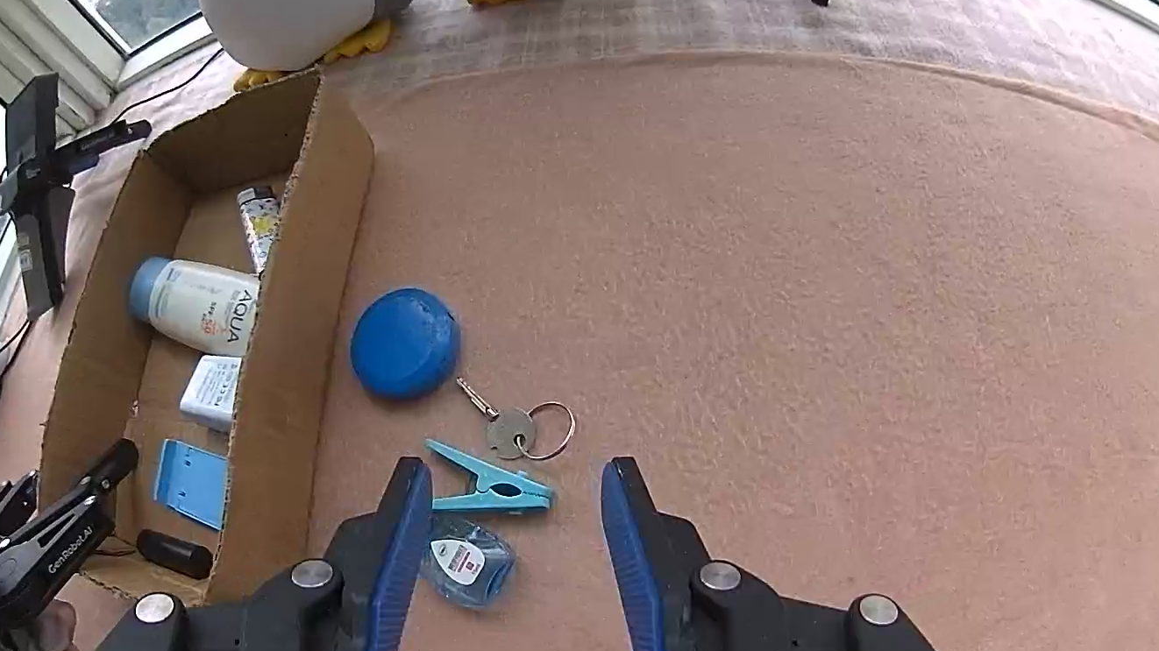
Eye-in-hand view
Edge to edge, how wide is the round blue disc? Approximately 50 mm.
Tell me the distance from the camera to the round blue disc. Approximately 231 mm.
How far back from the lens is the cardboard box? Approximately 293 mm.
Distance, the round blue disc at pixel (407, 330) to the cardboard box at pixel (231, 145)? Approximately 187 mm.
